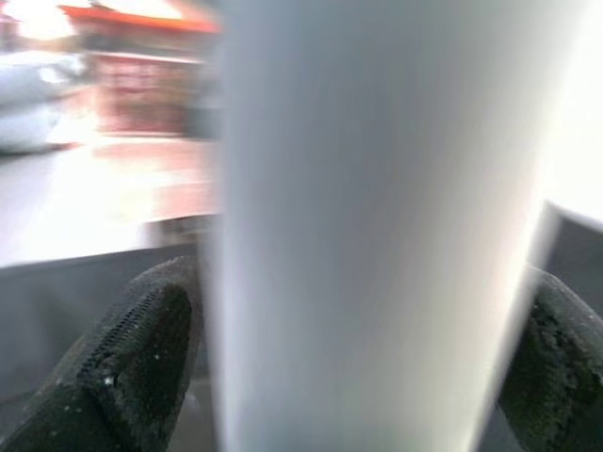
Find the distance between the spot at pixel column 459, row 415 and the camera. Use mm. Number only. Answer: 61
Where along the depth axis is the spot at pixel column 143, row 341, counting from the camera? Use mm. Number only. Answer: 66
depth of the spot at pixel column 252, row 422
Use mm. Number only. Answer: 67
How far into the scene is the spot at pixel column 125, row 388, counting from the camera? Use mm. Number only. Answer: 62
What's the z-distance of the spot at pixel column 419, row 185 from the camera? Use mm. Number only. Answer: 42
